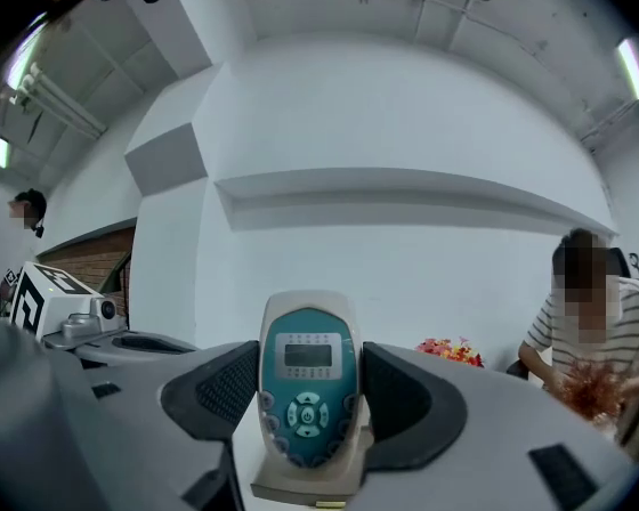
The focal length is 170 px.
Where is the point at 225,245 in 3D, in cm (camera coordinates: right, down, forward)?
(-38.5, -4.1, 64.6)

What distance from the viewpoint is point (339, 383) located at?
76 mm

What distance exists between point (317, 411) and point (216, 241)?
66.3 cm

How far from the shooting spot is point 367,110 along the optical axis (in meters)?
0.59

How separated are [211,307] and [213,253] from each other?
19.6 centimetres

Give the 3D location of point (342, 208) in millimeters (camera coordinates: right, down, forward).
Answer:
(97, -194, 691)

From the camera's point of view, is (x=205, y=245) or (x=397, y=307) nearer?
(x=205, y=245)

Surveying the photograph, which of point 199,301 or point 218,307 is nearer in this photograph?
point 199,301

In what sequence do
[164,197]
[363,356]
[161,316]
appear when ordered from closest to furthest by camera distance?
1. [363,356]
2. [161,316]
3. [164,197]

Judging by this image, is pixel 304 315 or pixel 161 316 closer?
pixel 304 315

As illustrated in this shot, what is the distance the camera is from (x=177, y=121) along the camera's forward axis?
0.41m

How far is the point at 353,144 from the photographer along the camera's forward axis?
1.832ft

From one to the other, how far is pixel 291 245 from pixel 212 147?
50.6cm

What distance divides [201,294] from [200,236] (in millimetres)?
194

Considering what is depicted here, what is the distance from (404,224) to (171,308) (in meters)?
0.93

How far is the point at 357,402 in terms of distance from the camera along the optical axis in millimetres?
72

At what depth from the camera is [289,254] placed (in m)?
0.67

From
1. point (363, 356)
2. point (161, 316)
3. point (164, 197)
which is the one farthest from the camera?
point (164, 197)

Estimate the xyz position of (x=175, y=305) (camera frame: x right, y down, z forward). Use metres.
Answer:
(-0.485, 0.166, 0.458)

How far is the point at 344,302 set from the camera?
0.10m

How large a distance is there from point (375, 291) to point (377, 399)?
59.0cm

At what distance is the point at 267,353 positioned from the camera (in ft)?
0.27

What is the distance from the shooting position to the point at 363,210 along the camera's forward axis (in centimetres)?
68.5
